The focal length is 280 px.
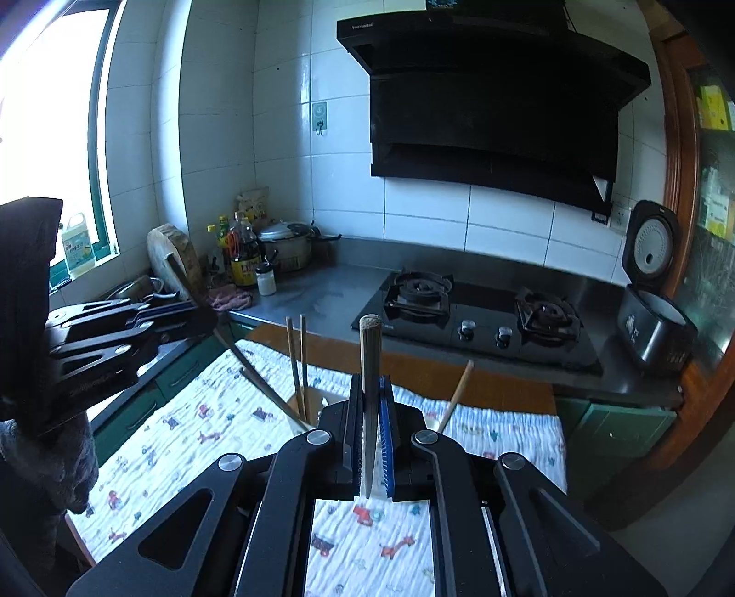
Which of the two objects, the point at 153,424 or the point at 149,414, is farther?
the point at 149,414

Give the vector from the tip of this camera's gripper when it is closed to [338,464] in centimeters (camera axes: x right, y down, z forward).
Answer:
(-0.9, 0.8, -5.6)

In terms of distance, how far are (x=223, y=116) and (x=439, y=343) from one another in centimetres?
125.3

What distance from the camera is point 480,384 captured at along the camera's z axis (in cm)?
57.6

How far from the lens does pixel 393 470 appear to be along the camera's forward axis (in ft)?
0.235

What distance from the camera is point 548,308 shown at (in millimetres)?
783

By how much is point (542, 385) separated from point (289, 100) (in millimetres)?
1403

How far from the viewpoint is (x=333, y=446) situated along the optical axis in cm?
7.8

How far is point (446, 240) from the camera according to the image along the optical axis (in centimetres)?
105.1

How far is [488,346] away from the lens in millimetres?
711

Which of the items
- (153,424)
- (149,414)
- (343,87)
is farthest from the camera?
(343,87)

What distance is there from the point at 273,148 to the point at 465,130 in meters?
0.855

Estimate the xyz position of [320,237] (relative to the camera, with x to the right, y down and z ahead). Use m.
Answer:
(-0.189, -0.311, 1.127)

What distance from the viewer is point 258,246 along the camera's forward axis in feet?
3.394

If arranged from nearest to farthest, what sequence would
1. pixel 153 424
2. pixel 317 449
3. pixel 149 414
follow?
pixel 317 449 < pixel 153 424 < pixel 149 414

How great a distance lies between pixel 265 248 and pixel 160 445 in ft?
2.807

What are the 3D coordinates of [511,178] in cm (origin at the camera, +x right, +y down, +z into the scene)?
(49.3, -45.7, 79.7)

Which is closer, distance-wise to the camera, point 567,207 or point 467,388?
point 467,388

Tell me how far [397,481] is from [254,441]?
470 millimetres

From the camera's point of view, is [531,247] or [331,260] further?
[331,260]

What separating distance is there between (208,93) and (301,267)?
0.906 meters

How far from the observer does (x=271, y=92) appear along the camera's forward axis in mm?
959

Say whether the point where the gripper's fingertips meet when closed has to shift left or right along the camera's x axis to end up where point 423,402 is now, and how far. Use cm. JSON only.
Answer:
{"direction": "right", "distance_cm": 11.2}

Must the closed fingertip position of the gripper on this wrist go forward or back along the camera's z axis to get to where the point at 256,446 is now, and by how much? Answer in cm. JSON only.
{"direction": "forward", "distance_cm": 30.5}

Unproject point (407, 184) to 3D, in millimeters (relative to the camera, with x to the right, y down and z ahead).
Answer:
(156, -490, 1000)

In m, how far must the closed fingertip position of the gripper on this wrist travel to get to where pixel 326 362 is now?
0.534

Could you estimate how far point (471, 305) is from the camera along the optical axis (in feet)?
2.972
